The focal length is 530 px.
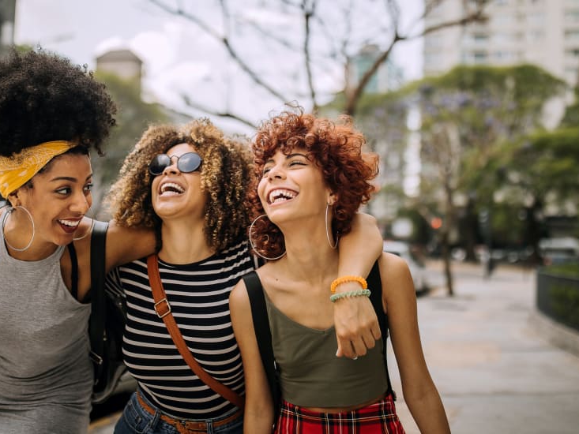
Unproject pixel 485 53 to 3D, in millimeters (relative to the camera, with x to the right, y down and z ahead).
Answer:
(21938, -18399, 60365)

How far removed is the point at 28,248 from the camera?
90.1 inches

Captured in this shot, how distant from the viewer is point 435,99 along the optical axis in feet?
107

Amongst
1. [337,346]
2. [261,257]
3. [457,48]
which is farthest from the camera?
[457,48]

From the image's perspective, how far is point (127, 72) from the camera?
169 feet

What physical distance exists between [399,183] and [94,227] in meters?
38.2

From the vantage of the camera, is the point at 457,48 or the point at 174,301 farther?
the point at 457,48

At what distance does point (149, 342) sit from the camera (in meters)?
2.28

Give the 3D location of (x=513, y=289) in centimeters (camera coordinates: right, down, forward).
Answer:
(832, 272, 2003)

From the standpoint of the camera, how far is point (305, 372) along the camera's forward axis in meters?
2.09

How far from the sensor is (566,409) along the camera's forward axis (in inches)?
185

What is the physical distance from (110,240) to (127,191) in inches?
11.4

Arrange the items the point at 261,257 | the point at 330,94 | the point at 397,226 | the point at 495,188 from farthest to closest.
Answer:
the point at 397,226 → the point at 495,188 → the point at 330,94 → the point at 261,257

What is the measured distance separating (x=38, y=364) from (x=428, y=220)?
22.5 m

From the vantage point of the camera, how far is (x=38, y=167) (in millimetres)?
2219

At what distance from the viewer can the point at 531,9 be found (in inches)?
2223

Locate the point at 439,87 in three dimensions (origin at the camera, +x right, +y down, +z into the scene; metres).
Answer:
(9.76, -8.42, 34.91)

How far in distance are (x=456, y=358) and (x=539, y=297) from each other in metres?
3.77

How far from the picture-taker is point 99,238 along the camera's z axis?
7.97 feet

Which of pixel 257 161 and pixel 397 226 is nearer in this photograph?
pixel 257 161

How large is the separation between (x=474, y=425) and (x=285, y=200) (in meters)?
3.13

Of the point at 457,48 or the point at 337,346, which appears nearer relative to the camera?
the point at 337,346

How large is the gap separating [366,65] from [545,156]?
28.8 m
